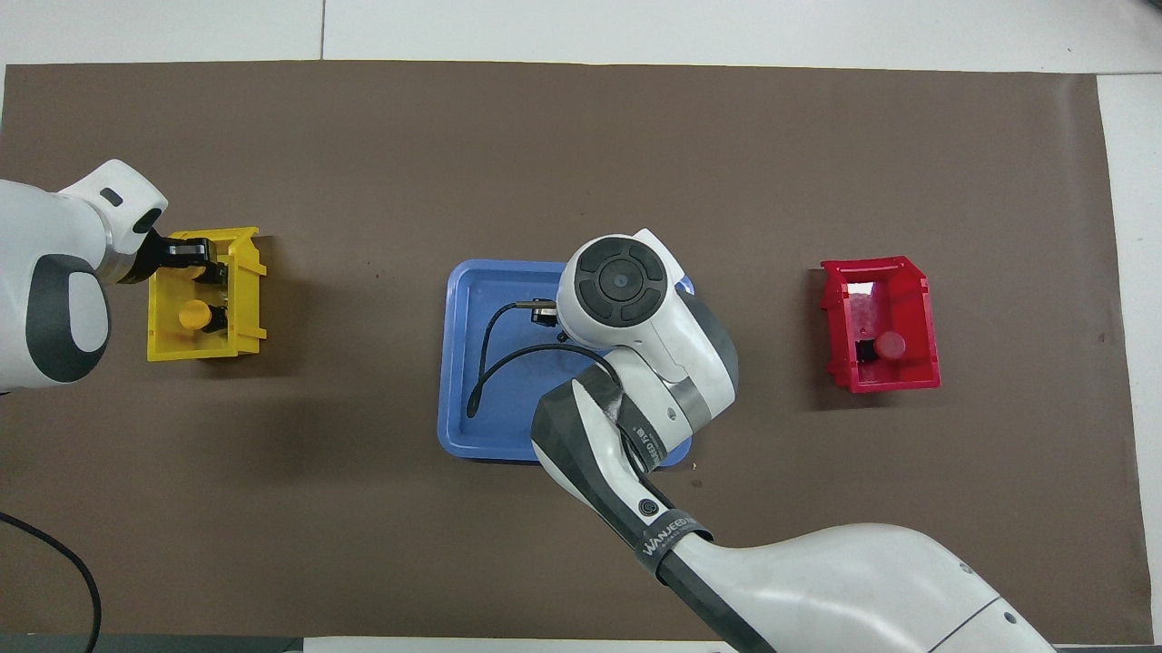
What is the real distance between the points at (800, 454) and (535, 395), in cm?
36.7
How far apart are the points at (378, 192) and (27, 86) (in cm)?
55.1
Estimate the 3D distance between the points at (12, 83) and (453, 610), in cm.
99.4
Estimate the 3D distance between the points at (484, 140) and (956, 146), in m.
0.673
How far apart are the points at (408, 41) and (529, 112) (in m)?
0.211
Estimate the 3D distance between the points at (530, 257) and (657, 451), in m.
0.449
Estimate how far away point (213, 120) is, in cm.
88.8
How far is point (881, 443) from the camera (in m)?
0.840
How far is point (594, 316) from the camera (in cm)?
45.0
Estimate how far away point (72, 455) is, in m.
0.843
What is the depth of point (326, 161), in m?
0.882
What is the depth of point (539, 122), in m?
0.891
